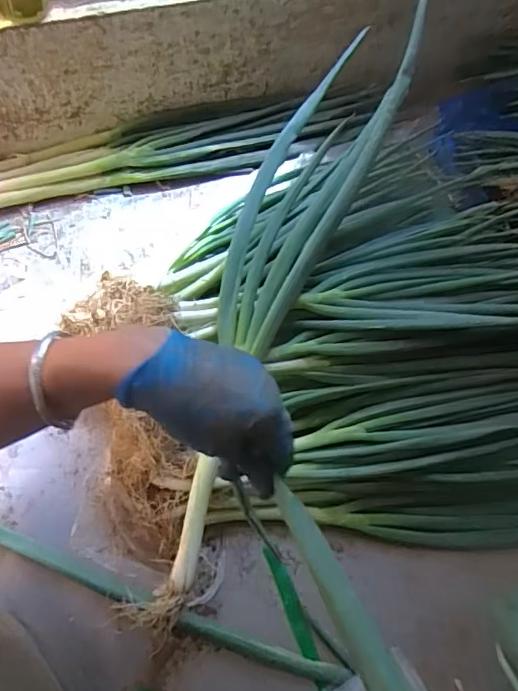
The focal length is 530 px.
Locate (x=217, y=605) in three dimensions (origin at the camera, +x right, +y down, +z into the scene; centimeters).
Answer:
(-4.8, 27.9, 57.6)

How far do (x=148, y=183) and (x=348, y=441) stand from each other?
53.4cm

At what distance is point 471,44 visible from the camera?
1073mm

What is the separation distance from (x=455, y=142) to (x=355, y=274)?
471mm

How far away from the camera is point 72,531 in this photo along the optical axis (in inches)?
22.29

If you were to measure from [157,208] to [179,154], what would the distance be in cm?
10.2

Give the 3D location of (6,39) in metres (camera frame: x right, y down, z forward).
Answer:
(-0.351, -0.428, 0.672)

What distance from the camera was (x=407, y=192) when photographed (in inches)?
33.08

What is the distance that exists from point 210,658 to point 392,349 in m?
0.391

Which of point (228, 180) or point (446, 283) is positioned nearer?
point (446, 283)

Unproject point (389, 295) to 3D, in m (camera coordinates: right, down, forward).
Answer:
(0.154, -0.063, 0.668)

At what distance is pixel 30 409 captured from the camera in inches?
14.17

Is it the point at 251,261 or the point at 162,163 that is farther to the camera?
the point at 162,163

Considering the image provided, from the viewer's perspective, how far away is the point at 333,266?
67.8 cm

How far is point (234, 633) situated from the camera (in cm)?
56.7

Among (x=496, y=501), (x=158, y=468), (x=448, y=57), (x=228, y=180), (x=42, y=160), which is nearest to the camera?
(x=158, y=468)

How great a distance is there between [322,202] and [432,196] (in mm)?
275

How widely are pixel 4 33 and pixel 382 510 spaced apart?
79.0 cm

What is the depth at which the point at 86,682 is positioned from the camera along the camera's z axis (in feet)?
1.714

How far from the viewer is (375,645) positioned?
0.871 ft

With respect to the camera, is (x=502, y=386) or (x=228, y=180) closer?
(x=502, y=386)

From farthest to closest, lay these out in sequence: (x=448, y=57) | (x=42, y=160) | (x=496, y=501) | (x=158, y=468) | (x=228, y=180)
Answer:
(x=448, y=57), (x=228, y=180), (x=42, y=160), (x=496, y=501), (x=158, y=468)

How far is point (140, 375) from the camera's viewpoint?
30.8cm
